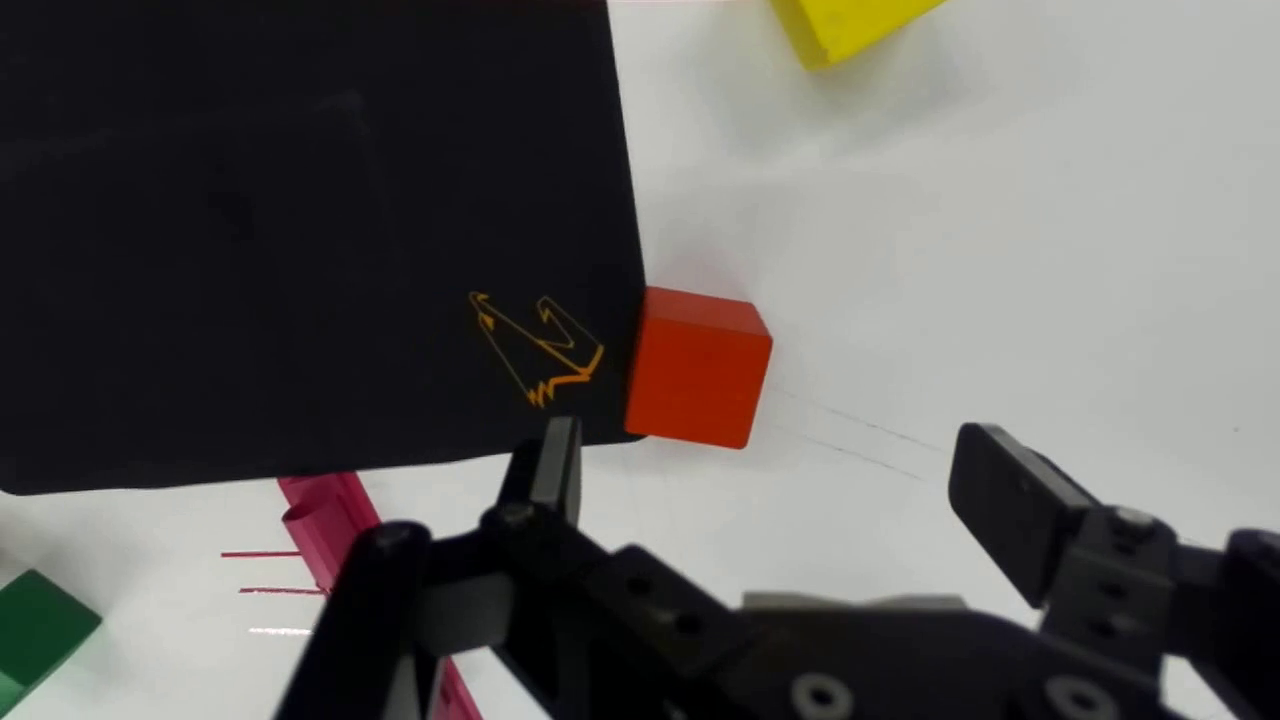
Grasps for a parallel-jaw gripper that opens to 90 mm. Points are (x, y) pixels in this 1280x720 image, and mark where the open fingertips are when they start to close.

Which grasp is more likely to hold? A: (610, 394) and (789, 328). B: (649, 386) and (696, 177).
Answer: A

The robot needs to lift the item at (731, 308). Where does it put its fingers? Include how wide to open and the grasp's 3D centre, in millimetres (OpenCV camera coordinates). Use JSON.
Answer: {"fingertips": [[610, 344], [780, 371]], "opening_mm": 71, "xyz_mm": [22, -2, 305]}

